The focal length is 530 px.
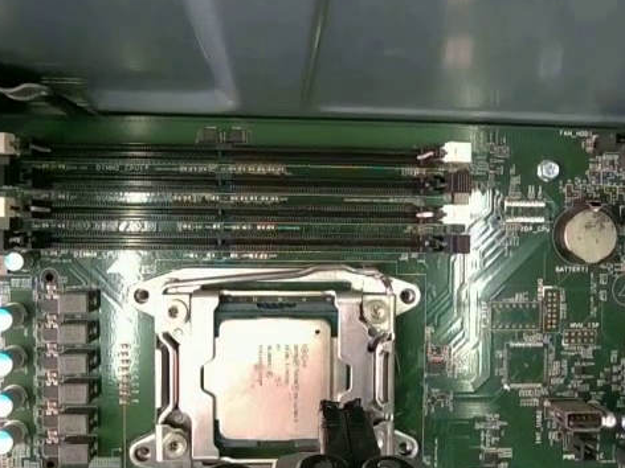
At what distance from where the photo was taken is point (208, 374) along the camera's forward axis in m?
0.182

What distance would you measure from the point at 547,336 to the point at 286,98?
0.130 m

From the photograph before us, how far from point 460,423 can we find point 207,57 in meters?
0.154

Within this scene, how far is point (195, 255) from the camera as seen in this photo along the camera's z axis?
188 millimetres

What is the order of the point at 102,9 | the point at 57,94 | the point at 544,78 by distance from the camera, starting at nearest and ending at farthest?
the point at 102,9 → the point at 544,78 → the point at 57,94

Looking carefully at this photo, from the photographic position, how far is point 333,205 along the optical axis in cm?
18.9

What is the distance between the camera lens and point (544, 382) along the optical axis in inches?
7.70

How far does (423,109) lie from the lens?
7.16 inches

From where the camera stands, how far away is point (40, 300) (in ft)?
0.608

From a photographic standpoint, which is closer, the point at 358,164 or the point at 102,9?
the point at 102,9

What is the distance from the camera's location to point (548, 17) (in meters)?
0.107

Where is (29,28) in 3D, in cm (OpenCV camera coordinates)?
(-6.8, -4.9, 12.7)

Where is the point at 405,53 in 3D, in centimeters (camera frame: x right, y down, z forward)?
(2.3, -4.4, 12.9)

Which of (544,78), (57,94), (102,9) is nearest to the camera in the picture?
(102,9)

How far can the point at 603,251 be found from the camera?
0.191m

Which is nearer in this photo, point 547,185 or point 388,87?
point 388,87

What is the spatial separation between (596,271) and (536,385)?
4.9 cm

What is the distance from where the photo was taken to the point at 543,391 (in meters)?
0.196

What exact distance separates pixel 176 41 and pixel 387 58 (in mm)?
53

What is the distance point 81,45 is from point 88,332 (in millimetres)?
95

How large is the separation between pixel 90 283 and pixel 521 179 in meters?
0.162

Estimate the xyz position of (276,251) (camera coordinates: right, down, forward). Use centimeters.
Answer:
(-1.3, 0.6, 18.9)

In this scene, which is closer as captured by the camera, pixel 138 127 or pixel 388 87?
pixel 388 87
